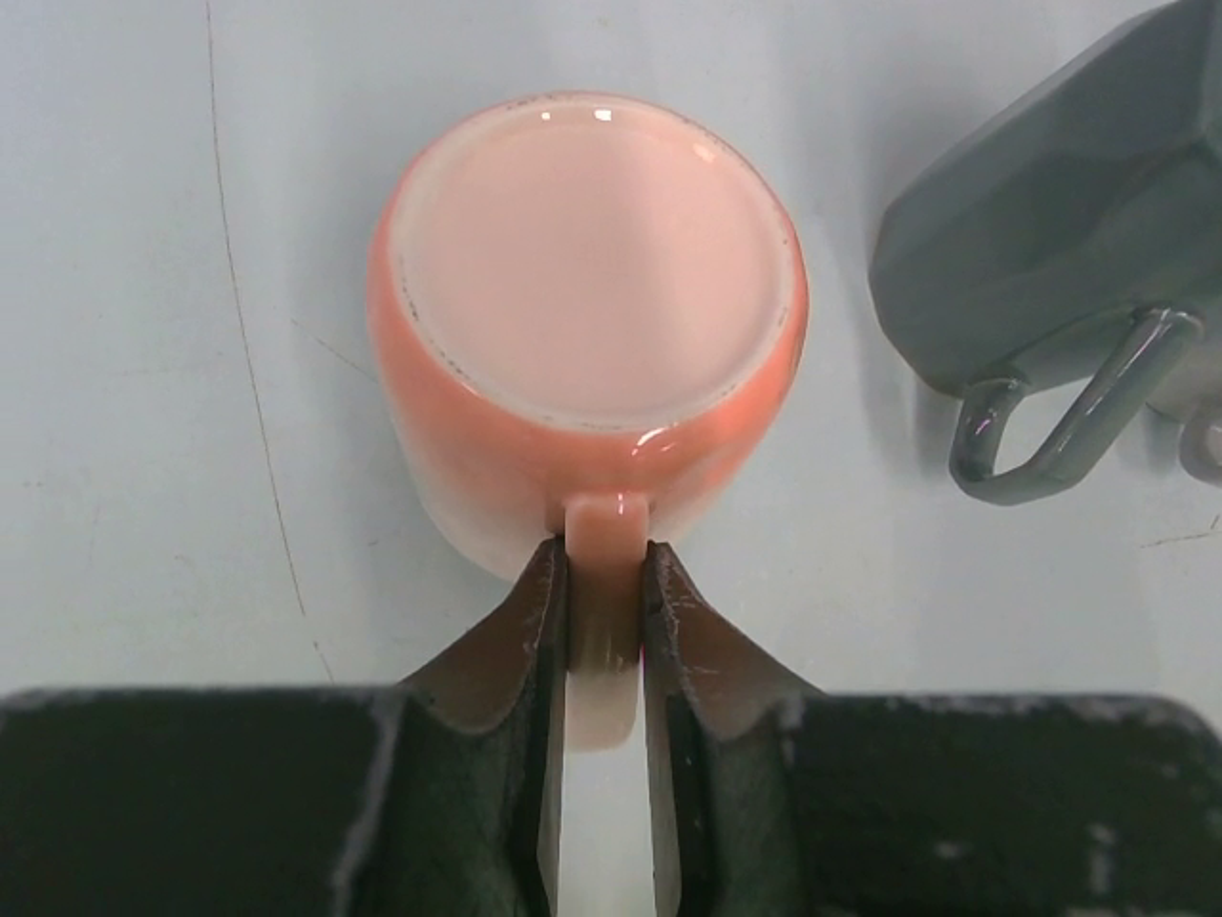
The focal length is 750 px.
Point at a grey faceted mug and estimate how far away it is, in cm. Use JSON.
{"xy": [1051, 258], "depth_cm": 17.5}
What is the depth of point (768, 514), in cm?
23.1
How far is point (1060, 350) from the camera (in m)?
0.195
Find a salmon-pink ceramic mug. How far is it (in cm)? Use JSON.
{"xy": [587, 277], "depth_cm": 12.7}
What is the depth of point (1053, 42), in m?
0.262
